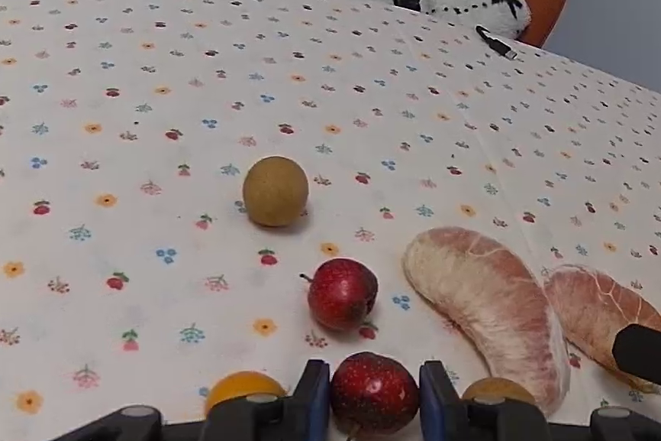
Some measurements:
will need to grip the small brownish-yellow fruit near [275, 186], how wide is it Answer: The small brownish-yellow fruit near [275, 186] has a width of 25 millimeters.
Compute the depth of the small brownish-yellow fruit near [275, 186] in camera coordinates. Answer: From the viewpoint of this photo, the small brownish-yellow fruit near [275, 186] is 207 millimeters away.
